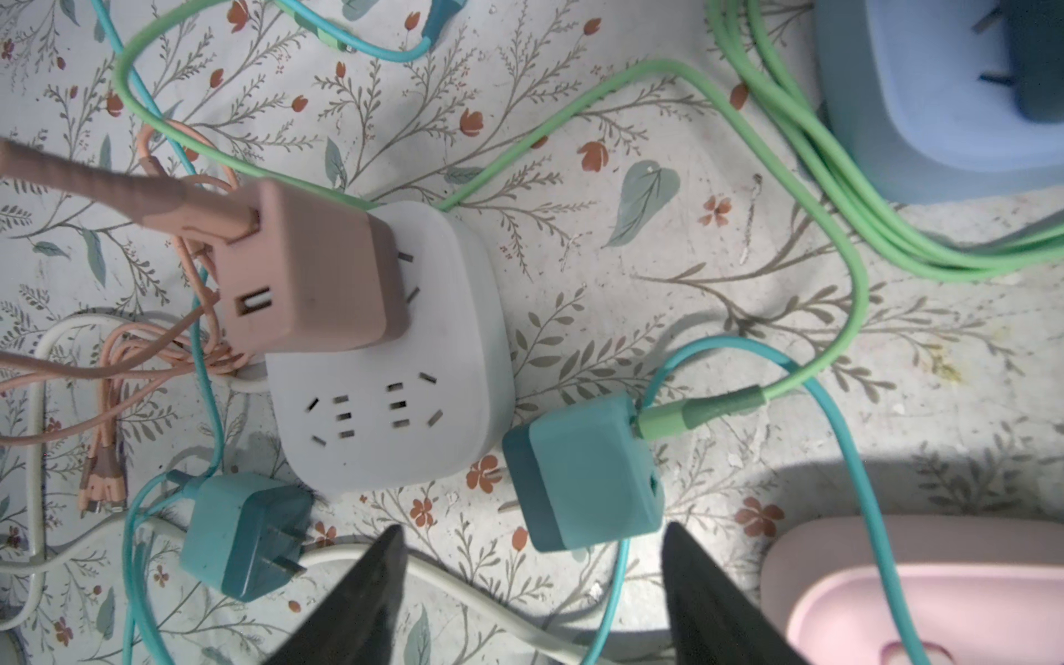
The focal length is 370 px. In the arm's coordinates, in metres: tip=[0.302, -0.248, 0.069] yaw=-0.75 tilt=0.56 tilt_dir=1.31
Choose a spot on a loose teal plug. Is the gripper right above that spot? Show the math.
Loose teal plug: at (588, 471)
Where the gripper would land: (554, 500)
Gap right in the picture ≈ 0.011 m
Gap up in the picture ≈ 0.010 m
Picture right, in the arm's axes = (cos(yaw), sin(yaw)) = (cos(-0.75), sin(-0.75)) = (0.732, -0.682)
Picture up, in the arm's axes = (-sin(yaw), cos(yaw)) = (0.682, 0.732)
Move = gap right * picture right + gap up * picture up = 0.011 * (0.732, -0.682) + 0.010 * (0.682, 0.732) = (0.015, 0.000) m
New position = tip + move = (0.302, -0.248) + (0.015, 0.000) = (0.317, -0.248) m
Length of the move = sqrt(0.015^2 + 0.000^2) = 0.015 m
Lined up (within 0.02 m)? 0.015 < 0.02, so yes
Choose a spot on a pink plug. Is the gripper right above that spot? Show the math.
Pink plug: at (300, 276)
Where the gripper would land: (554, 500)
Gap right in the picture ≈ -0.056 m
Gap up in the picture ≈ 0.065 m
Picture right, in the arm's axes = (cos(yaw), sin(yaw)) = (cos(-0.75), sin(-0.75)) = (0.732, -0.682)
Picture up, in the arm's axes = (-sin(yaw), cos(yaw)) = (0.682, 0.732)
Move = gap right * picture right + gap up * picture up = -0.056 * (0.732, -0.682) + 0.065 * (0.682, 0.732) = (0.003, 0.086) m
New position = tip + move = (0.302, -0.248) + (0.003, 0.086) = (0.305, -0.162) m
Length of the move = sqrt(0.003^2 + 0.086^2) = 0.086 m
Lined up (within 0.02 m)? 0.086 >= 0.02, so no
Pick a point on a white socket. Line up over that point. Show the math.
White socket: at (403, 414)
Where the gripper would land: (554, 500)
Gap right in the picture ≈ -0.056 m
Gap up in the picture ≈ 0.025 m
Picture right, in the arm's axes = (cos(yaw), sin(yaw)) = (cos(-0.75), sin(-0.75)) = (0.732, -0.682)
Picture up, in the arm's axes = (-sin(yaw), cos(yaw)) = (0.682, 0.732)
Move = gap right * picture right + gap up * picture up = -0.056 * (0.732, -0.682) + 0.025 * (0.682, 0.732) = (-0.024, 0.056) m
New position = tip + move = (0.302, -0.248) + (-0.024, 0.056) = (0.278, -0.192) m
Length of the move = sqrt((-0.024)^2 + 0.056^2) = 0.061 m
Lined up to begin with (within 0.02 m)? 0.061 >= 0.02, so no
